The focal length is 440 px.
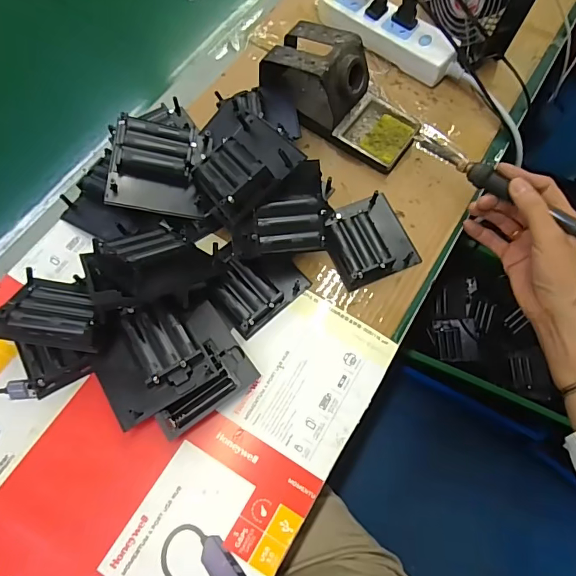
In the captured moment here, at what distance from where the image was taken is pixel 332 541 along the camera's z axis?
0.509m

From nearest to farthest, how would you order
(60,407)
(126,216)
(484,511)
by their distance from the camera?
1. (60,407)
2. (126,216)
3. (484,511)

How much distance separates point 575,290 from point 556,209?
79mm

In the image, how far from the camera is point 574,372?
358 mm

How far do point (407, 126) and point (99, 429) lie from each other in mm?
398

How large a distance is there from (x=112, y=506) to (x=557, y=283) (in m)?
0.395

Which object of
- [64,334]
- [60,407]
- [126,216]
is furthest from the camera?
[126,216]

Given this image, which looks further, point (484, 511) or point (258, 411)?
point (484, 511)

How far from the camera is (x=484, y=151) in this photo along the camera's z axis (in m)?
0.464

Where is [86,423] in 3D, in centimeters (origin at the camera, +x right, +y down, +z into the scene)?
(-15.5, 10.5, 35.3)

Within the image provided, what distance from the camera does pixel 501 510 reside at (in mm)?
931

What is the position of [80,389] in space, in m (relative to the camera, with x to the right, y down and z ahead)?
(-0.164, 0.080, 0.363)

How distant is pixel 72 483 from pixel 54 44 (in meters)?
0.585

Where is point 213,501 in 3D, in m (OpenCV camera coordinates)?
(-0.055, 0.158, 0.335)

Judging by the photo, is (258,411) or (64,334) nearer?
(64,334)

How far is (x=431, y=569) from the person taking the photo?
0.964m

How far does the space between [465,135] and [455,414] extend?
2.418 ft

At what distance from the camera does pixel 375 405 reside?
42.73 inches

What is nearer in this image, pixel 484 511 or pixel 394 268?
pixel 394 268

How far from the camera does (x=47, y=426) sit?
0.354 metres

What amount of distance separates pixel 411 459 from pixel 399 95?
85.3cm

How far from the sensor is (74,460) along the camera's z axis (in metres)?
0.345

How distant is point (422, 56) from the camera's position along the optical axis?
46.7 centimetres
